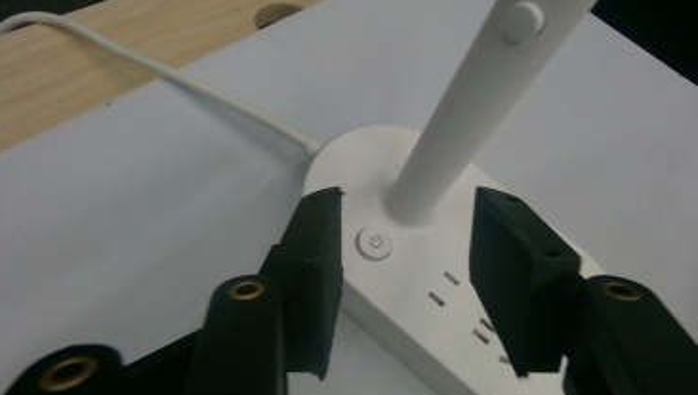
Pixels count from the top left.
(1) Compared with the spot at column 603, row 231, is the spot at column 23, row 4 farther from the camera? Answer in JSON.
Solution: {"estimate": true}
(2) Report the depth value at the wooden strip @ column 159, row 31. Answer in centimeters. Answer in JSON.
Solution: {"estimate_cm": 28.6}
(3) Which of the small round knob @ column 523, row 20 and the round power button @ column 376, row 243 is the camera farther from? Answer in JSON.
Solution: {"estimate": "round power button"}
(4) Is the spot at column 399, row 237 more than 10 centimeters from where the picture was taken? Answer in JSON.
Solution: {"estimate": true}
